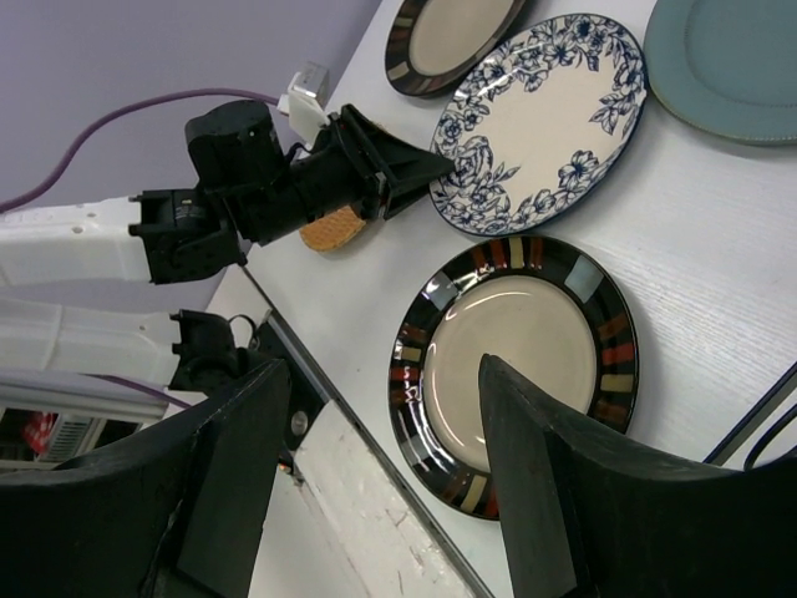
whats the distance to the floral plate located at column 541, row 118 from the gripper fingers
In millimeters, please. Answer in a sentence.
The separation between the fingertips and the floral plate located at column 541, row 118 measures 378 mm.
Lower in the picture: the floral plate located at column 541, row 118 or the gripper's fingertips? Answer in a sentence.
The gripper's fingertips are lower in the picture.
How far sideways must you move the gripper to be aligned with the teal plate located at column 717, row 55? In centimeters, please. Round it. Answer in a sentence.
To line the gripper up with the teal plate located at column 717, row 55, it needs to move 23 cm right.
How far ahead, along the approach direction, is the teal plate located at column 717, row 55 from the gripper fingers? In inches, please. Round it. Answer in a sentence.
Looking down the gripper's axis, the fingertips are behind the teal plate located at column 717, row 55 by 11 in.
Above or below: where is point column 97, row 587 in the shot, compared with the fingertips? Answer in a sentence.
Point column 97, row 587 appears below the fingertips in the shot.
